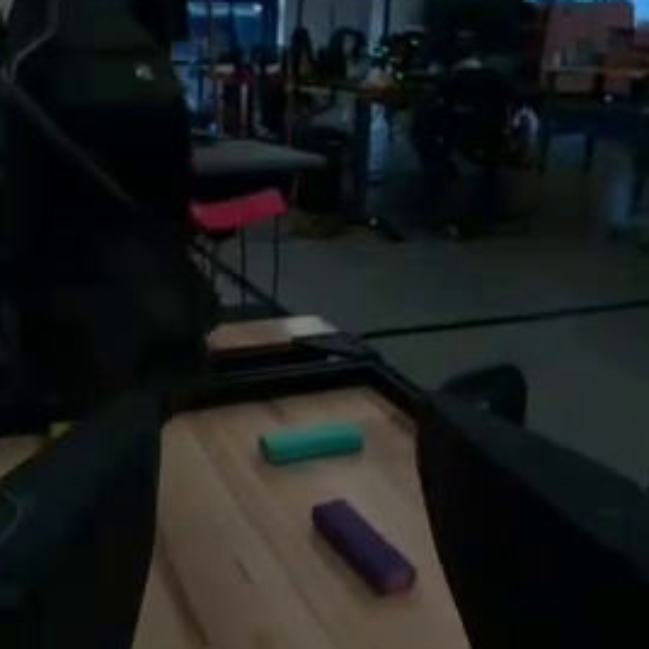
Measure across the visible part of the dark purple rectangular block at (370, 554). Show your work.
True span: about 7.5 cm
Opposite edges: (319, 503), (405, 589)
Apparent span = sqrt((405 - 319)^2 + (589 - 503)^2) = 122 px
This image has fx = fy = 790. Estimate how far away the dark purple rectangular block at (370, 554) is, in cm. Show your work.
Distance from the camera = focal length * true span / apparent span = 790 * 7.5 / 122 = 48.6 cm
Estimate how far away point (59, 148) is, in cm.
31.2
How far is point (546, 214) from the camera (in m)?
4.758
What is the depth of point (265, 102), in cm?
509.7
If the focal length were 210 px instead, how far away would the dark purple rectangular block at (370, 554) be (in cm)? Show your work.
Distance from the camera = focal length * true span / apparent span = 210 * 7.5 / 122 = 12.9 cm
